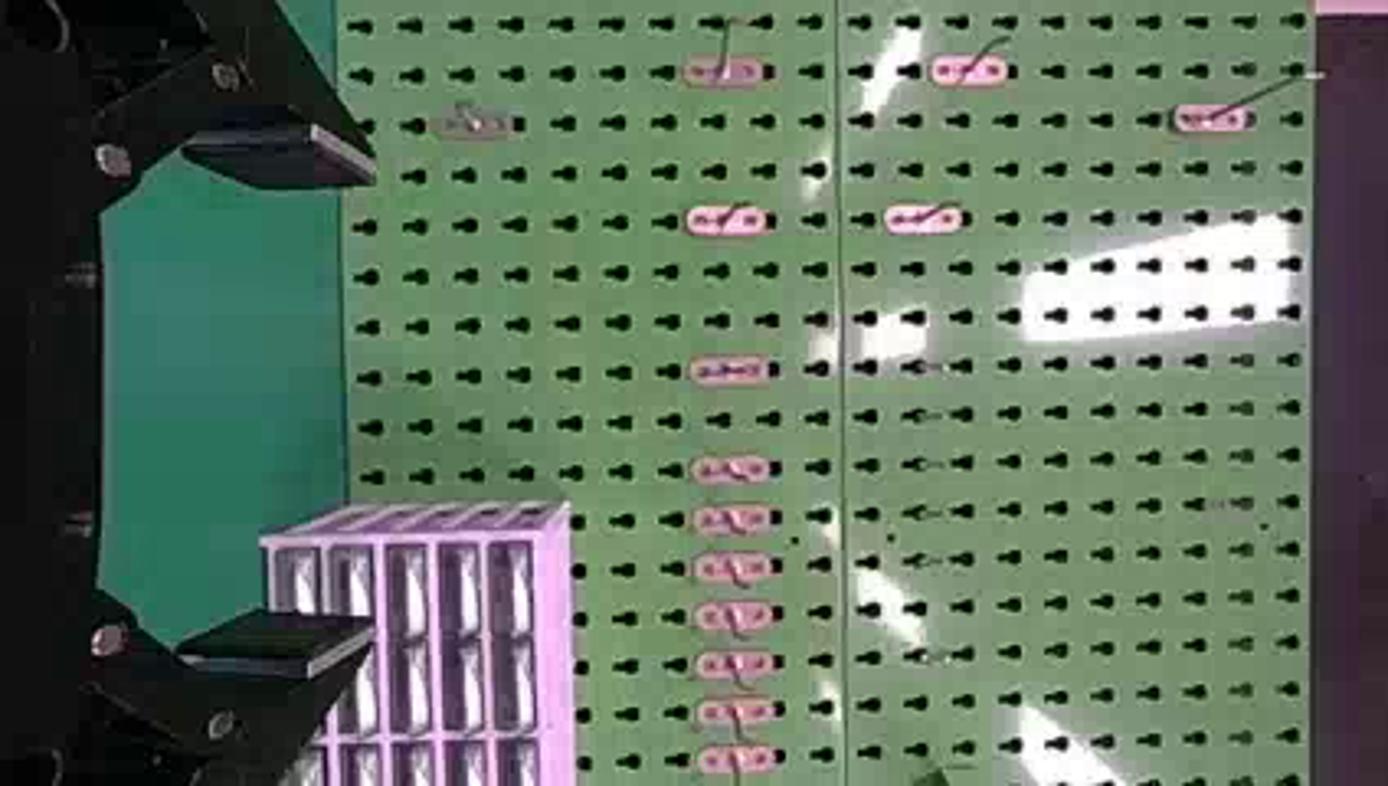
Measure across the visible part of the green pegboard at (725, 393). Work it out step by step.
Actual size: about 98.2 cm
Edges: (351, 393), (1307, 393)
Size in pixels = 1307 - 351 = 956 px
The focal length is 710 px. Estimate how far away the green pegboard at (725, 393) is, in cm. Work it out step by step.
Depth = focal length * actual size / size in pixels = 710 * 98.2 / 956 = 72.9 cm
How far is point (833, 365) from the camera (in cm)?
71.3
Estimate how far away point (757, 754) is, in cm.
72.2
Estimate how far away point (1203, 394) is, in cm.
72.7
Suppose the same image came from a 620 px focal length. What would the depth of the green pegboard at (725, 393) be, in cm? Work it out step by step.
Depth = focal length * actual size / size in pixels = 620 * 98.2 / 956 = 63.7 cm
